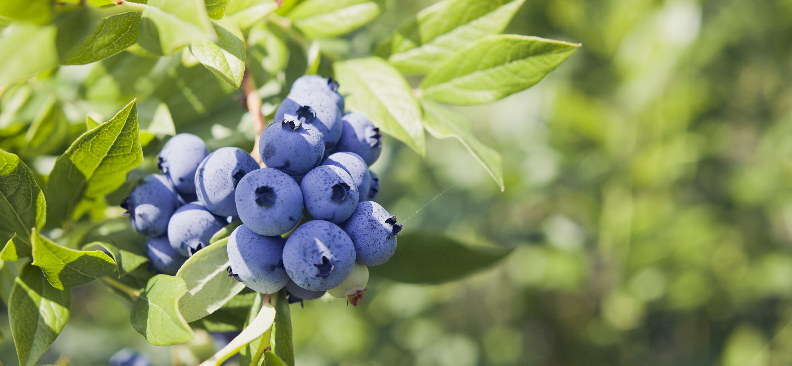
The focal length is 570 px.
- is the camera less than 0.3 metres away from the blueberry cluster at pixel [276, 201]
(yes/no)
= yes
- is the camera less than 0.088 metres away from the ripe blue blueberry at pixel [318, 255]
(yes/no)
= no
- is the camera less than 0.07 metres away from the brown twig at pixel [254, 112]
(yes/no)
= no
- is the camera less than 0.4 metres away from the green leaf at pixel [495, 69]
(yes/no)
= yes
